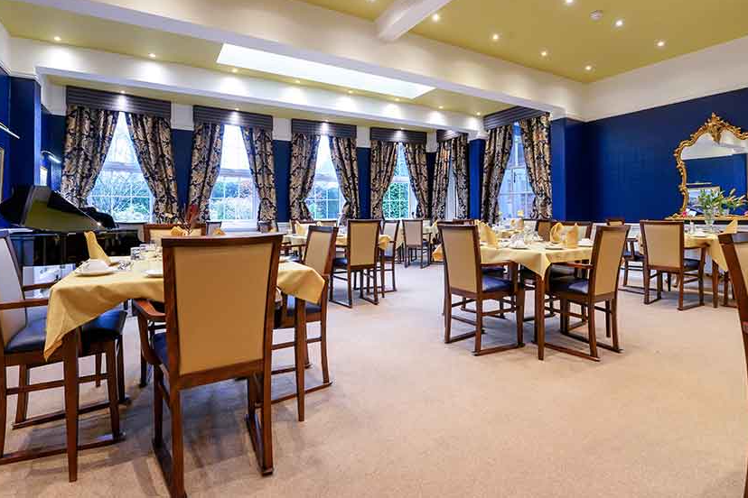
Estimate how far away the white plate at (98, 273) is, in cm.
206.6
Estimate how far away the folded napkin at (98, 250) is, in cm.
252.9
